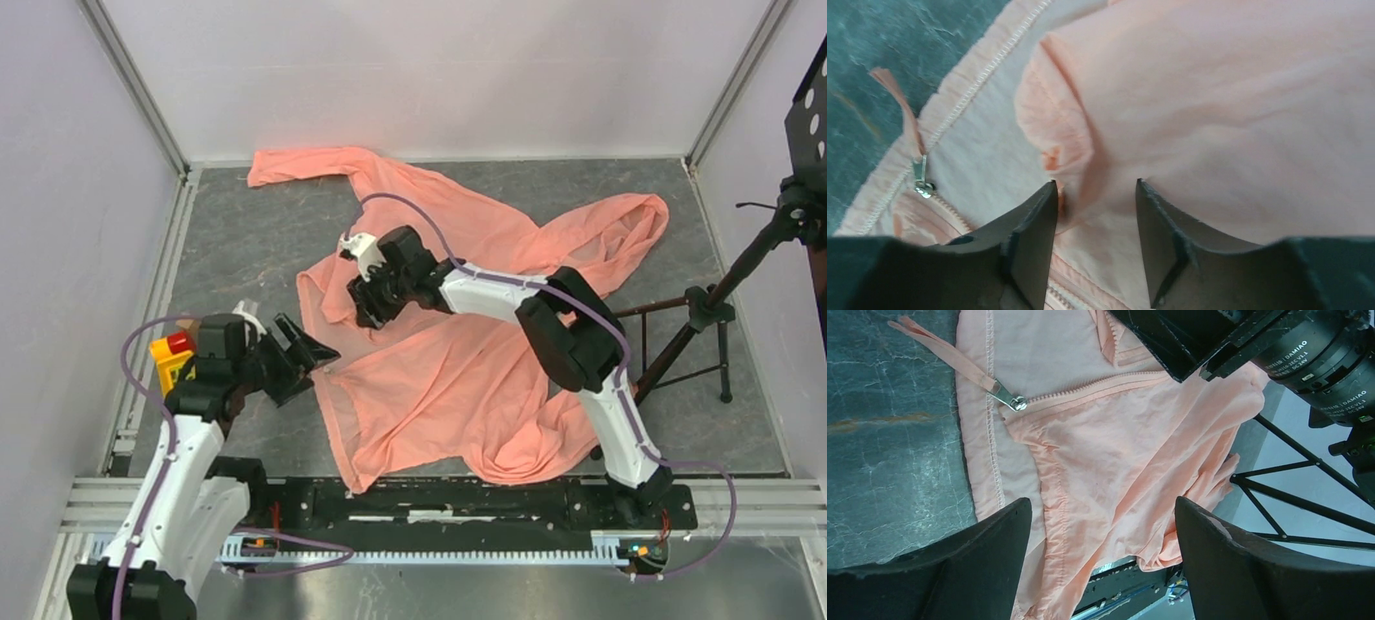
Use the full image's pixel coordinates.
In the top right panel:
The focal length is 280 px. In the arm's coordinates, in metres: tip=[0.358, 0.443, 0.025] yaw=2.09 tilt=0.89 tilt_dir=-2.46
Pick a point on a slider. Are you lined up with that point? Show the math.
Slider: at (922, 182)
Going straight down, the gripper lands at: (1099, 185)
Gap right in the picture ≈ -0.122 m
Gap up in the picture ≈ -0.002 m
Picture right, in the arm's axes = (cos(yaw), sin(yaw)) = (cos(2.09), sin(2.09)) = (-0.496, 0.868)
Picture up, in the arm's axes = (-sin(yaw), cos(yaw)) = (-0.868, -0.496)
Move = gap right × picture right + gap up × picture up = -0.122 × (-0.496, 0.868) + (-0.002) × (-0.868, -0.496) = (0.062, -0.105) m
New position = tip + move = (0.358, 0.443) + (0.062, -0.105) = (0.420, 0.338) m
Distance to move = √(0.062² + (-0.105)²) = 0.122 m
Lined up (within 0.02 m)? 0.122 ≥ 0.02, so no
